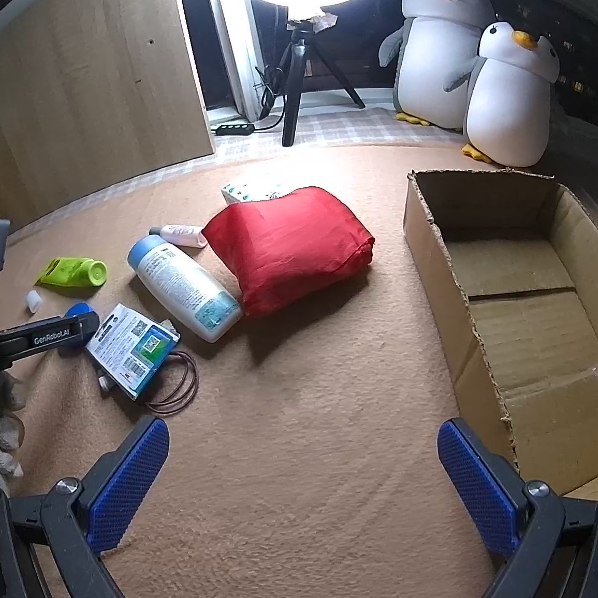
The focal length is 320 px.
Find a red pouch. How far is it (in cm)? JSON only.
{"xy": [296, 244], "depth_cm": 22.2}
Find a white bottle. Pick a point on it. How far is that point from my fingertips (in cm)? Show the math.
Where the fingertips would meet: pixel (304, 414), depth: about 12.9 cm
White bottle: pixel (175, 279), depth: about 24.4 cm
Forward = object depth - fingertip depth = 24.4 - 12.9 = 11.5 cm
Right of the fingertips: about -10.4 cm
Down from the fingertips: about -7.5 cm
Straight-line distance = sqrt(forward^2 + right^2 + down^2) = sqrt(11.5^2 + (-10.4)^2 + (-7.5)^2) = 17.2 cm
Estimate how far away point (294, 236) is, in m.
0.23
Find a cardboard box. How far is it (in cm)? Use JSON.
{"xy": [564, 379], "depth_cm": 17.7}
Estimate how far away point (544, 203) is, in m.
0.23
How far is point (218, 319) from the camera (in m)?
0.23
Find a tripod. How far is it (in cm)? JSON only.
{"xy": [290, 92], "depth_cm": 35.2}
